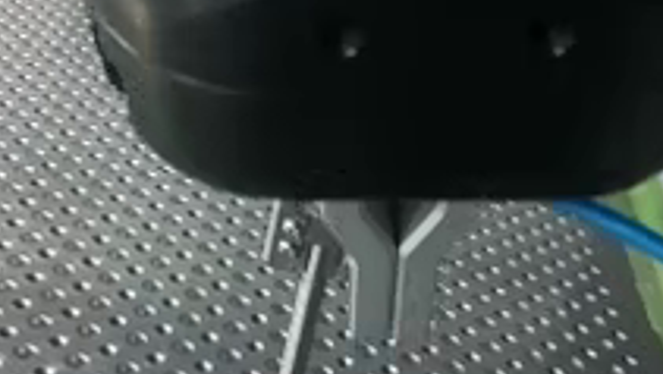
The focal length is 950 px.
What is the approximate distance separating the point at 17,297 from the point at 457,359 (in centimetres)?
19.6

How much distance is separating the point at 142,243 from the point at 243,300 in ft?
0.198

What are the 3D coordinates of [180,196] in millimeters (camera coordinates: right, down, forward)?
(-80, 5, 505)

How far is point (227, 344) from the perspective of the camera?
406 mm

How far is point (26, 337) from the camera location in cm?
38.2

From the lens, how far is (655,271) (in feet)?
1.782

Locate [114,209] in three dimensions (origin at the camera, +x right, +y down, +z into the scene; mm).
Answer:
(-110, 11, 482)

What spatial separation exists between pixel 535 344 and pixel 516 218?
0.406 feet

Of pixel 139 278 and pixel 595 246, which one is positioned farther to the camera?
pixel 595 246

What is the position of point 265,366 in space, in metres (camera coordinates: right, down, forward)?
(-0.028, 0.076, 0.399)

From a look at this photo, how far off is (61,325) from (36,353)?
1.9 centimetres

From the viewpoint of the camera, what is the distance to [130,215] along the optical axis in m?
0.482

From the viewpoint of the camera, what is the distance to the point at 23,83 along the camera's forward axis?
0.584 meters

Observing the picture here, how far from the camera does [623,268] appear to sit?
1.764 ft

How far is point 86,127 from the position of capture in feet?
1.814

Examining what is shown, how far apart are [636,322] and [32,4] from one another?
0.467 metres

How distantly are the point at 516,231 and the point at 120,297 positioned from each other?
0.240m

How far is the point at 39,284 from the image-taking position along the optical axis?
0.415m

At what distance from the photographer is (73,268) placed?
430mm
